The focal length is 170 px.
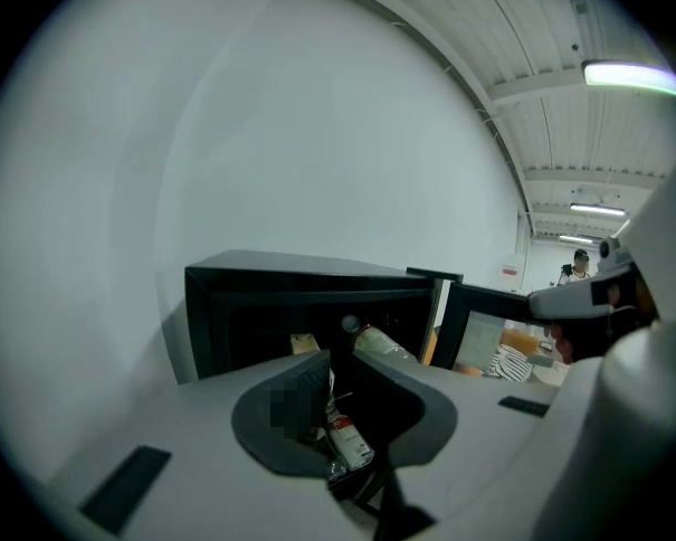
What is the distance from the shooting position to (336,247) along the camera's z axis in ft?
1.87

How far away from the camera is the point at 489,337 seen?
0.749ft

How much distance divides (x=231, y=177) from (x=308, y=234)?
10.88 inches

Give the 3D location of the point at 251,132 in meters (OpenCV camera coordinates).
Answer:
(-0.247, -0.394, 0.372)

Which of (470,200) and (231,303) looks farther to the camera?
(470,200)

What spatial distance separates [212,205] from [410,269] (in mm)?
507

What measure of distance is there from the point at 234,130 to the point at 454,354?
756mm

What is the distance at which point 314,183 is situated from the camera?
0.49m

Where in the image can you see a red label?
(348, 438)

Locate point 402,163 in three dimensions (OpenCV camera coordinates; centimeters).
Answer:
(28.7, -47.6, 65.0)

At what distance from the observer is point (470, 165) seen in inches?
38.70

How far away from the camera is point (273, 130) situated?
0.40m

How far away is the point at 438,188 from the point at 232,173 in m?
0.96

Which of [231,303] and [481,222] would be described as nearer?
[231,303]

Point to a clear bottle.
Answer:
(381, 344)

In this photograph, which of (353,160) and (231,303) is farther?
(353,160)

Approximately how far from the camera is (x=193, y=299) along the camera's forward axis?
116 mm

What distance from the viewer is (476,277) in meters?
1.28

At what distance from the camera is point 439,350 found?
0.885ft
